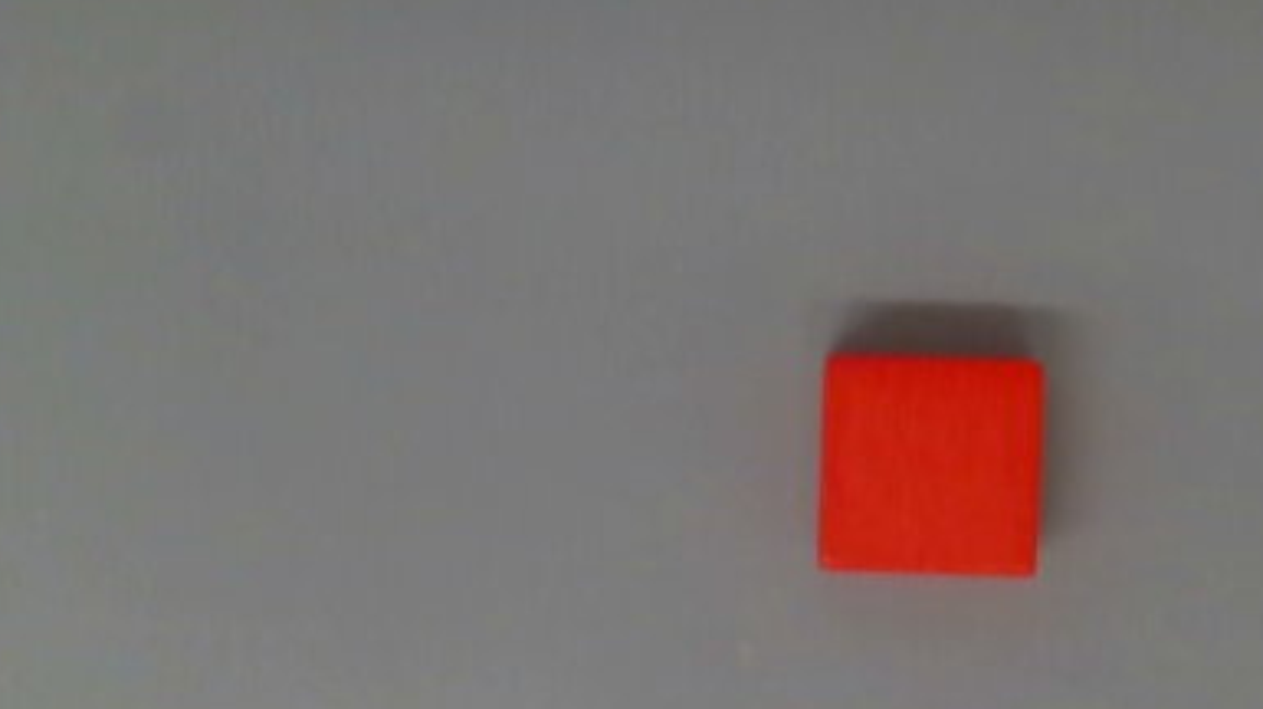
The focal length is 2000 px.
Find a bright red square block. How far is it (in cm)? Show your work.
Position in the image: (930, 487)
Edge pixels: (820, 461), (1037, 468)
Size in the image = sqrt((1037 - 820)**2 + (468 - 461)**2) = 217 px
Physical size ~ 4.3 cm
Distance = focal length * physical size / size in the image = 2000 * 4.3 / 217 = 39.6 cm
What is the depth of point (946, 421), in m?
0.401
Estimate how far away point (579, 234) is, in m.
0.421
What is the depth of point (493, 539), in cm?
42.3
